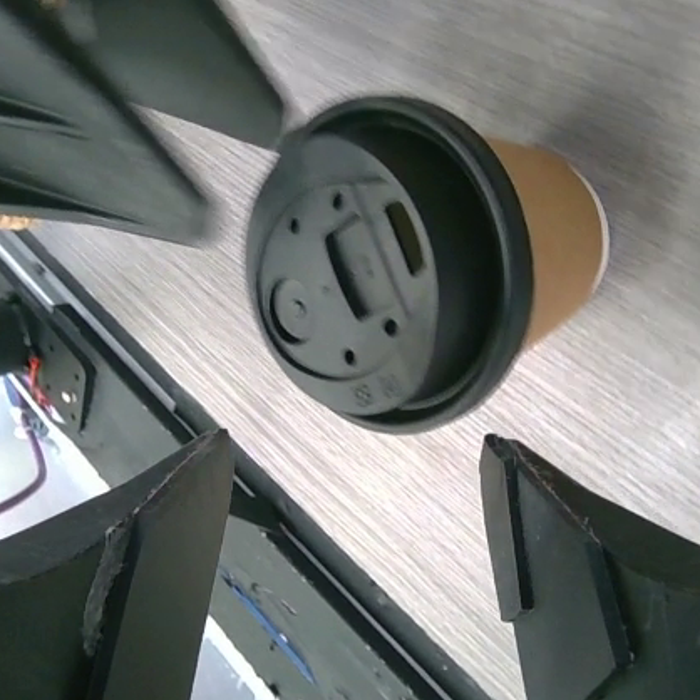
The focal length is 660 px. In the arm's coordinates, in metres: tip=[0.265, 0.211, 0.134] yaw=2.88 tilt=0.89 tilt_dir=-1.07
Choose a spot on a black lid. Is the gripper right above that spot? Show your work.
Black lid: at (391, 275)
Where the gripper would land: (432, 416)
Offset right in the picture ~ -0.005 m
Offset up in the picture ~ 0.038 m
Picture right, in the arm's axes = (cos(yaw), sin(yaw)) = (cos(2.88), sin(2.88)) = (-0.966, 0.259)
Picture up, in the arm's axes = (-sin(yaw), cos(yaw)) = (-0.259, -0.966)
Move = offset right * picture right + offset up * picture up = -0.005 * (-0.966, 0.259) + 0.038 * (-0.259, -0.966) = (-0.005, -0.038) m
Goal = tip + move = (0.265, 0.211) + (-0.005, -0.038) = (0.260, 0.173) m
Length of the move = sqrt((-0.005)**2 + (-0.038)**2) = 0.038 m
Lined up (within 0.02 m)? 0.038 >= 0.02, so no
